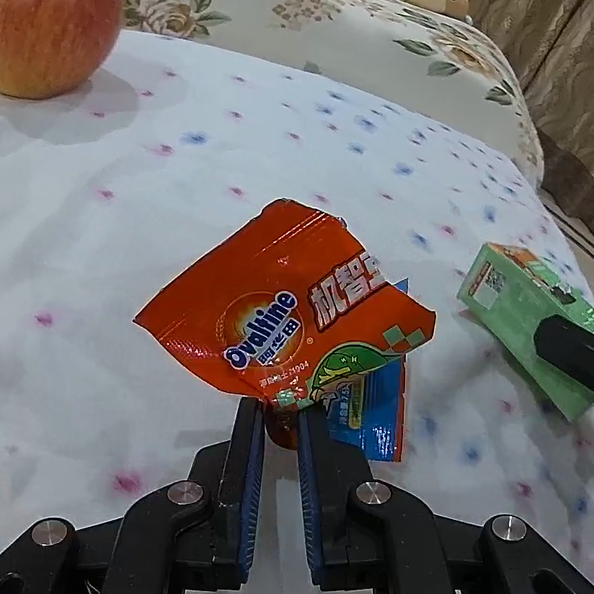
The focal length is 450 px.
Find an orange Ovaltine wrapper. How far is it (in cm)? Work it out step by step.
Position in the image: (286, 311)
Endpoints: (220, 390), (362, 246)
Size in pixels = sqrt((362 - 220)**2 + (390 - 246)**2) = 202 px
Actual size ~ 5.1 cm
Depth = focal length * actual size / size in pixels = 450 * 5.1 / 202 = 11.4 cm
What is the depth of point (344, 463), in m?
0.09
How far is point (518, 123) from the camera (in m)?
0.76
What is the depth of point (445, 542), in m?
0.07
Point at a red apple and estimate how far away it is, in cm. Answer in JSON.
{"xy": [45, 28], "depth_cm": 17.1}
